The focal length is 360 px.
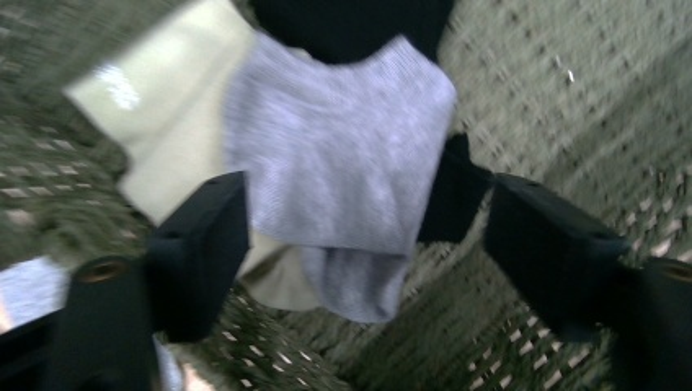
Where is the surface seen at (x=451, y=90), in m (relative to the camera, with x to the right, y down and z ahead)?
(0.038, -0.038, 0.127)

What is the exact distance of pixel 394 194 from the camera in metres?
0.12

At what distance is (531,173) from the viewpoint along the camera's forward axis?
0.17 meters

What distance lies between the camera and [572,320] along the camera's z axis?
0.07 m

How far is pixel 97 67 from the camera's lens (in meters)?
0.16

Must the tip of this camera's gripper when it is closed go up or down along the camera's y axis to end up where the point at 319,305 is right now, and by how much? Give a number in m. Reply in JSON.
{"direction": "down", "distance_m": 0.049}

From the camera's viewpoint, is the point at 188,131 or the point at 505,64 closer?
the point at 188,131

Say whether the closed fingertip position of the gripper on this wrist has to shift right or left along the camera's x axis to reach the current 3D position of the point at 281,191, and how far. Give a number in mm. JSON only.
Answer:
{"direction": "left", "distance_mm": 33}

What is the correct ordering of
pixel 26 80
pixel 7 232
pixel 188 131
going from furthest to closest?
1. pixel 26 80
2. pixel 188 131
3. pixel 7 232

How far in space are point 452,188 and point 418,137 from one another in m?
0.03

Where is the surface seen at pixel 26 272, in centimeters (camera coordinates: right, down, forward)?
(-8.7, 2.1, 9.5)

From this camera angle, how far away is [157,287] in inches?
2.72

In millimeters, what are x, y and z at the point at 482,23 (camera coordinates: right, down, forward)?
(63, -80, 163)

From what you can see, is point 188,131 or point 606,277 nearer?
point 606,277

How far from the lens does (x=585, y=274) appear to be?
71mm

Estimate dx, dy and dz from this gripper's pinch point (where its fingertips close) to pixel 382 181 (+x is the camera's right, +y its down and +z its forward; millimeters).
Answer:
(2, -7, 7)

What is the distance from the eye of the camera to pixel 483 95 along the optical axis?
0.17 metres

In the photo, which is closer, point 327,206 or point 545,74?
point 327,206

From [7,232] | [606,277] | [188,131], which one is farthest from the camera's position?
[188,131]

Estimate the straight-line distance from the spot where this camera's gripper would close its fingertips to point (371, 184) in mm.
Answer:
8

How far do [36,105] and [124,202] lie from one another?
0.06 m

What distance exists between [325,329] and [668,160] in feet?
0.63

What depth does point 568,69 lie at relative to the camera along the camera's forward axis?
16.7cm

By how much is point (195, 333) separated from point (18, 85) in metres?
0.16

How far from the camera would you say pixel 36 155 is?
0.13 metres

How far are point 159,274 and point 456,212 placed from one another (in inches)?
4.69

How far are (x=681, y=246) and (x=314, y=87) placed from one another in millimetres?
190
